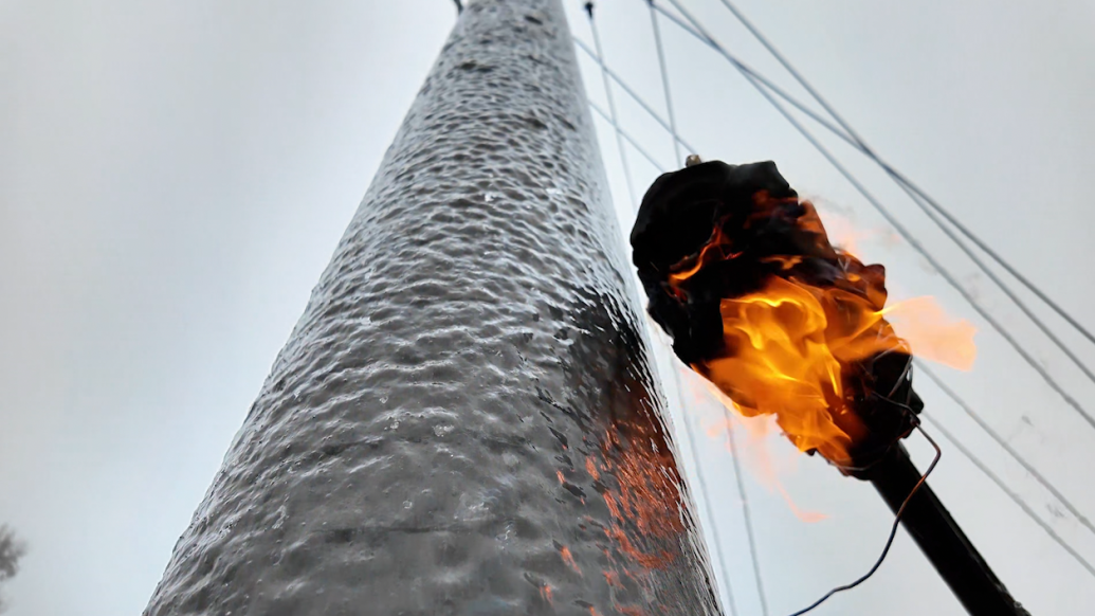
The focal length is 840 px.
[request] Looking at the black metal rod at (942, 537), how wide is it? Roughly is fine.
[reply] About 0.03 metres
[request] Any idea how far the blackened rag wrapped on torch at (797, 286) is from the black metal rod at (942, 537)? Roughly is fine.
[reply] About 0.28 metres
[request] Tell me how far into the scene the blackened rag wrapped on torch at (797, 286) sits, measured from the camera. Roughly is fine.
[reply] About 0.49 metres
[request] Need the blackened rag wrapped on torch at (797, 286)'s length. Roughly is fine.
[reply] About 0.20 metres
